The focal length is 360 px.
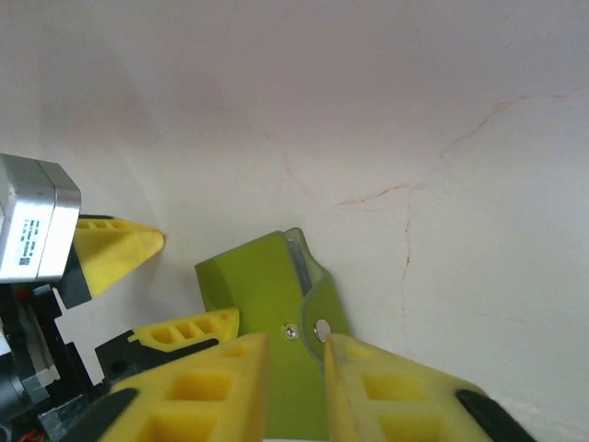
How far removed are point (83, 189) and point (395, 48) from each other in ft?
0.963

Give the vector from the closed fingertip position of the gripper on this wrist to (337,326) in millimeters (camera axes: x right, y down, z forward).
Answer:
(21, 18, 84)

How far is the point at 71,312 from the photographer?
0.349 meters

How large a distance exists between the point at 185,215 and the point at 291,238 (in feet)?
0.300

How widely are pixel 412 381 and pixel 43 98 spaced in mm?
439

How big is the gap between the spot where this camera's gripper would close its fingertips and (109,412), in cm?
4.8

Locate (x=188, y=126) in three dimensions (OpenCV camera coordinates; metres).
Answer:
(-0.073, -0.066, 0.251)

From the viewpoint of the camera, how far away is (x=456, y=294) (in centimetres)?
15.9

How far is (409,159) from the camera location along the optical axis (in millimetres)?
169

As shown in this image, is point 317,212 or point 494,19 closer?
point 494,19

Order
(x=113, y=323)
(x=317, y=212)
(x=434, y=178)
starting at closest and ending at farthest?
(x=434, y=178)
(x=317, y=212)
(x=113, y=323)

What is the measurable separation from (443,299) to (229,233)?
132 millimetres

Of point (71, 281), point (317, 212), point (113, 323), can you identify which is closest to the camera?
point (317, 212)

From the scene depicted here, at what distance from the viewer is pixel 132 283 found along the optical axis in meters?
0.291

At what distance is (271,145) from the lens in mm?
212

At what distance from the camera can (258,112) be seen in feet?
0.712

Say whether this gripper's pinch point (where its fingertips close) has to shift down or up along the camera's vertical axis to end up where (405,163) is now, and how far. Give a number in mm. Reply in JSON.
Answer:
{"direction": "up", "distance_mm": 61}

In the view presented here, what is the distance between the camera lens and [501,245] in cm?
14.9

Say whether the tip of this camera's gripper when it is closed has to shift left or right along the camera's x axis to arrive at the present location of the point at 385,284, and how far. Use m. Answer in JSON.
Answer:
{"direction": "right", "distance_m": 0.044}

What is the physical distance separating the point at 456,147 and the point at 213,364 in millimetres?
136

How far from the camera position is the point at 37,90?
0.377 metres

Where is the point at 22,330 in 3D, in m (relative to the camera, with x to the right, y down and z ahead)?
(-0.119, 0.048, 0.158)

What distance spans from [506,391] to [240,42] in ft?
0.757

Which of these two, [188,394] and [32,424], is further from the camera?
[32,424]

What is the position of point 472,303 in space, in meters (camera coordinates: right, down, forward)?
(0.078, 0.036, 0.155)

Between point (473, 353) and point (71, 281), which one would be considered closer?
point (473, 353)

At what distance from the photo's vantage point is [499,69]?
14.8cm
